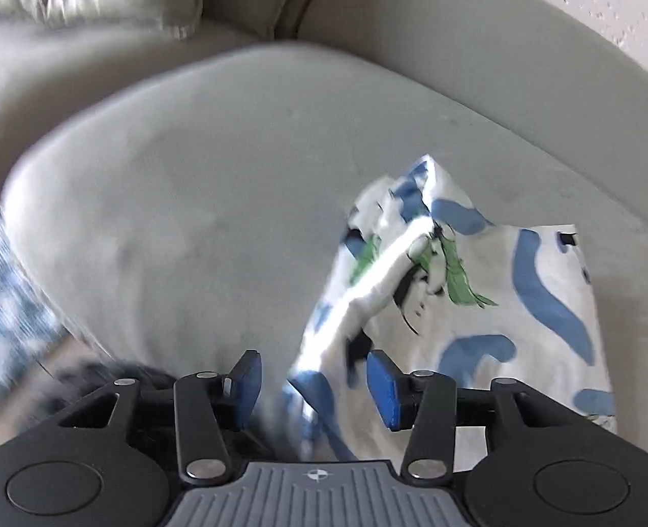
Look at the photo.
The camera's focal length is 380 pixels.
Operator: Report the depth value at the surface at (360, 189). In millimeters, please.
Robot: 341
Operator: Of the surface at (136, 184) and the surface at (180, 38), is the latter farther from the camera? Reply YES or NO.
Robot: YES
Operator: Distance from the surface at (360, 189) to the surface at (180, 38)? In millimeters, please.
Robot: 430
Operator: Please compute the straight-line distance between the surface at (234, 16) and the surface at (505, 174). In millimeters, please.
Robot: 553
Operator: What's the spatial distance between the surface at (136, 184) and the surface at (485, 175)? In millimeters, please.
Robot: 379
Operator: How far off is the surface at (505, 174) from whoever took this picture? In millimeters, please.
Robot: 435
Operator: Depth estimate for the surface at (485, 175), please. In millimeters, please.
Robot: 419
